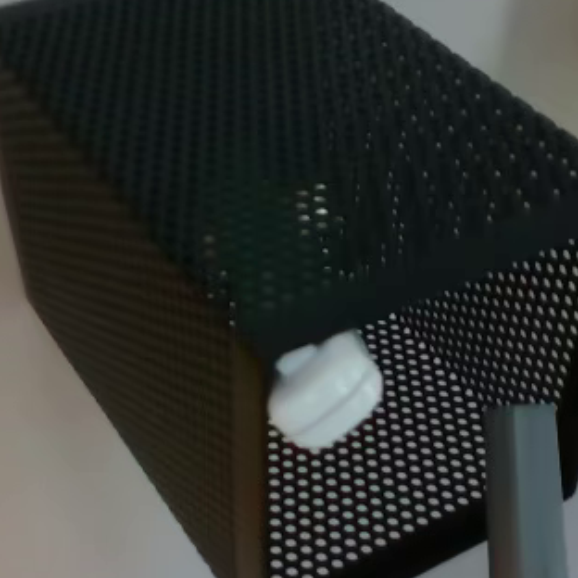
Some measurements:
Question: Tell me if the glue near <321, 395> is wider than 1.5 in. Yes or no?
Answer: no

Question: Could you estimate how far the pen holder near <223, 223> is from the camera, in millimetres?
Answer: Roughly 164 mm.

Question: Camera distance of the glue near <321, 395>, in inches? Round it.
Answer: The depth is 6 in.

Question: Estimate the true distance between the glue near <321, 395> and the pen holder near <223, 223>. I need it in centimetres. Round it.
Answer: Straight line: 3 cm.

